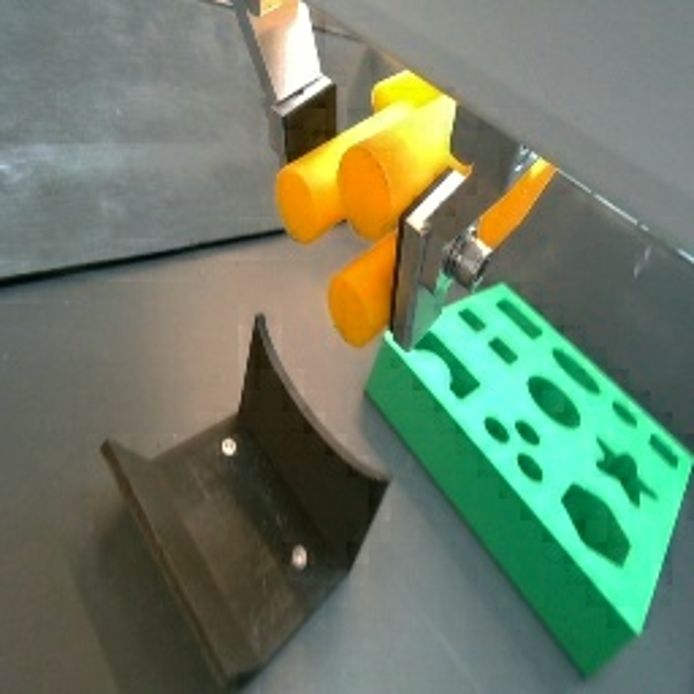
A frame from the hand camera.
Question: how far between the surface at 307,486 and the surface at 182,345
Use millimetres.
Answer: ~148 millimetres

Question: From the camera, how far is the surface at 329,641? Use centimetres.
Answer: Maybe 24.4 centimetres.

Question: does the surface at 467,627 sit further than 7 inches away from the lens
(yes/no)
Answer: yes

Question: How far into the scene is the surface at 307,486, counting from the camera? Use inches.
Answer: 10.9 inches from the camera.

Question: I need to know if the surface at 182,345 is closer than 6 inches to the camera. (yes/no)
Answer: no

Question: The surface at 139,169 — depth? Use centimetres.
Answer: 39.8 centimetres or so.

